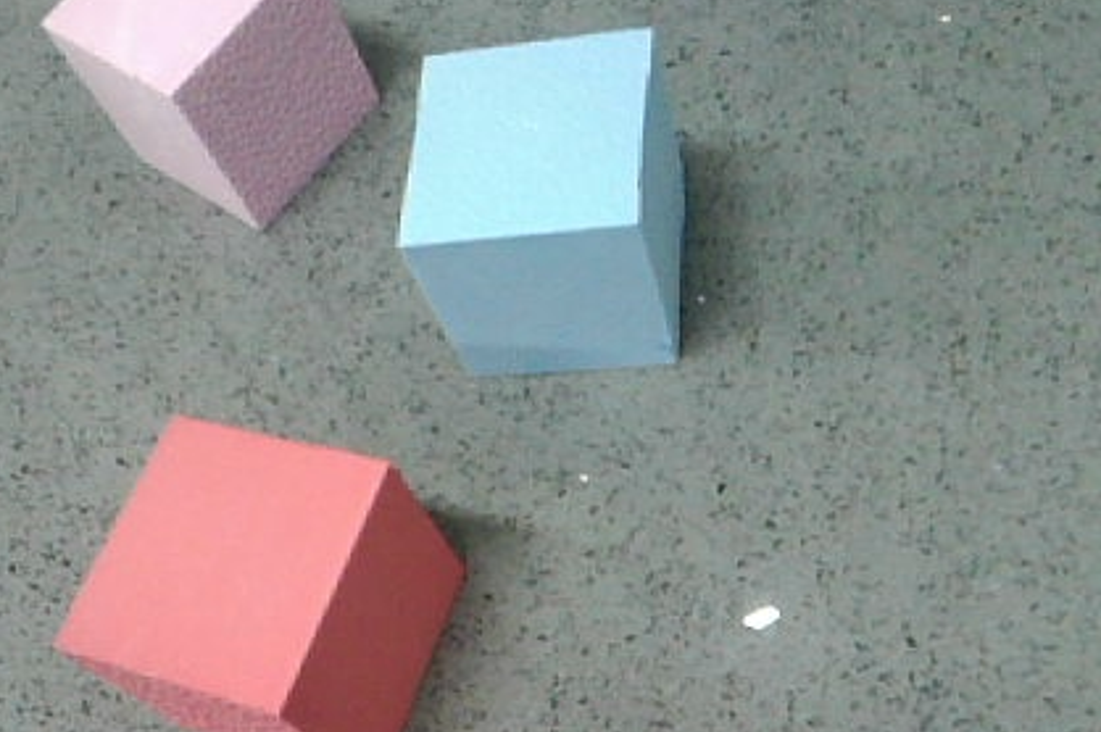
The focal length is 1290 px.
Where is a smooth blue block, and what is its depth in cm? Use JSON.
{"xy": [543, 217], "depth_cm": 30.3}
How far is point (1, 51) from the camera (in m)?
0.48
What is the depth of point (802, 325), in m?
0.35
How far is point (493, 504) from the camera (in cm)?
34.6
